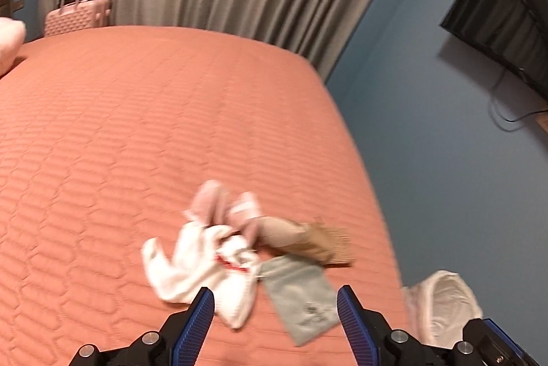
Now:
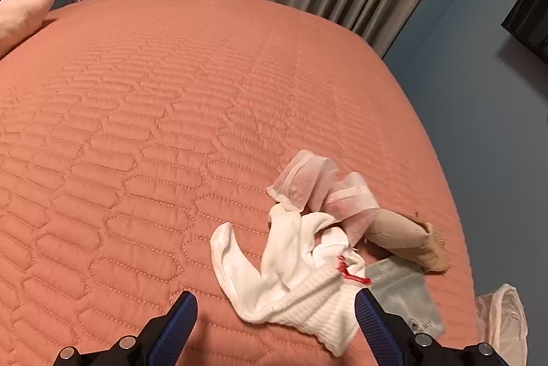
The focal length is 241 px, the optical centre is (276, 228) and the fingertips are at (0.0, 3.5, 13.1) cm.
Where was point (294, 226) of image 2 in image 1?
[195, 236]
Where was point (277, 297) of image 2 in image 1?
[185, 284]
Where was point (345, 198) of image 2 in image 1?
[237, 212]
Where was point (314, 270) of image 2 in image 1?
[209, 265]
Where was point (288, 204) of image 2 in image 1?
[197, 221]
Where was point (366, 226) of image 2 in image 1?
[254, 231]
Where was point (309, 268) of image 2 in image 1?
[208, 264]
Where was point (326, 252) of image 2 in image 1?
[222, 253]
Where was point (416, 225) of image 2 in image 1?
[292, 225]
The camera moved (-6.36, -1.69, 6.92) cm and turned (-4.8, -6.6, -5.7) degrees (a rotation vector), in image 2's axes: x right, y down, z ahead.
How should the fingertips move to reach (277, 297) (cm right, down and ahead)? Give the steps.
In image 1: (185, 284)
Lens distortion: too large to triangulate
Depth ≈ 14.2 cm
Right of the camera = (x − centre x) × depth ÷ focal length = (277 − 276) × 14.2 ÷ 241 = 0.1 cm
Down from the camera = (y − centre y) × depth ÷ focal length = (297 − 228) × 14.2 ÷ 241 = 4.1 cm
Offset = (right, down, depth) − fingertips = (0.1, 4.1, 14.2) − (0.0, 3.5, 13.1) = (0.1, 0.6, 1.1) cm
If I closed now, would that point be between the fingertips? maybe
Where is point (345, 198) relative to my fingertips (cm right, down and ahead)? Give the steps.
In image 1: (237, 212)
Lens distortion: small
Without the rotation = (237, 212) rotated by (4.8, 6.6, 5.7) degrees = (268, 189)
Shift in x = 268 − 345 = -77 px
Pixels from centre = 268 − 276 = -8 px
Depth = (focal length × move right − pixels from centre × move ahead) ÷ shift = (241 × (-6.36) − (-8) × 6.92) ÷ (-77) = (-1532.76 − (-55.36)) ÷ (-77) = -1477.4 ÷ (-77) = 19.2 cm
Right of the camera ≈ 5.7 cm
Down from the camera ≈ -2.4 cm
Offset = (right, down, depth) − fingertips = (5.7, -2.4, 19.2) − (0.0, 3.5, 13.1) = (5.7, -5.9, 6.1) cm
If I closed now, would that point be between the fingertips? no
